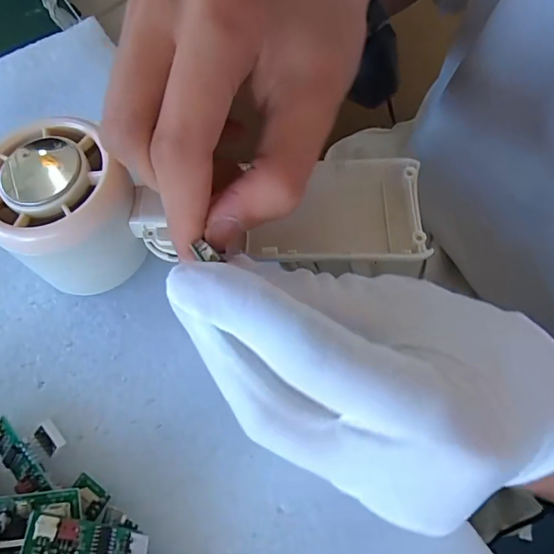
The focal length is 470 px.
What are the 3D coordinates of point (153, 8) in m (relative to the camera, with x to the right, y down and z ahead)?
(-0.037, -0.080, 0.130)

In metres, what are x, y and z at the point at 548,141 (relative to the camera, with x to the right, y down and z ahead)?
(0.136, -0.070, 0.254)

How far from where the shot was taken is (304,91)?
15.1 cm

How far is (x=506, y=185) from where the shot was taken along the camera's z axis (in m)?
0.29

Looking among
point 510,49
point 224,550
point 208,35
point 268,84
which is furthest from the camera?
point 510,49

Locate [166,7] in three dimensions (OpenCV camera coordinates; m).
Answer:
(-0.033, -0.080, 0.130)

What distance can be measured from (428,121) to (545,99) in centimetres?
8.6

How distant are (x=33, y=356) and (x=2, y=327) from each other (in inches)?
0.77

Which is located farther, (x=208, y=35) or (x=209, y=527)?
(x=209, y=527)

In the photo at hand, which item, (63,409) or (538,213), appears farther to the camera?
(538,213)

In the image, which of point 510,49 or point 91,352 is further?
point 510,49

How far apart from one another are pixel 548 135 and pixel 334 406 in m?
0.20

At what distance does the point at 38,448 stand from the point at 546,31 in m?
0.28

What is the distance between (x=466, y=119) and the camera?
0.29 metres

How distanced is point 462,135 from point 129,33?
0.745 ft

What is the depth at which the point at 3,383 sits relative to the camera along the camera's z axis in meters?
0.19

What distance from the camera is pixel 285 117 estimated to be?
5.96 inches

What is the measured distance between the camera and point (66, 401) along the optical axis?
0.611 ft

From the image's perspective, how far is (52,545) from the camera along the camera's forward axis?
14.9 centimetres

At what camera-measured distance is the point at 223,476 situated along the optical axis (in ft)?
0.61

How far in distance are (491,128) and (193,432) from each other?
0.758 feet

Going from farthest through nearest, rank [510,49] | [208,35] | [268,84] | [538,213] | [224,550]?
[538,213] → [510,49] → [224,550] → [268,84] → [208,35]

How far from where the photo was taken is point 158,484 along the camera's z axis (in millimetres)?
181
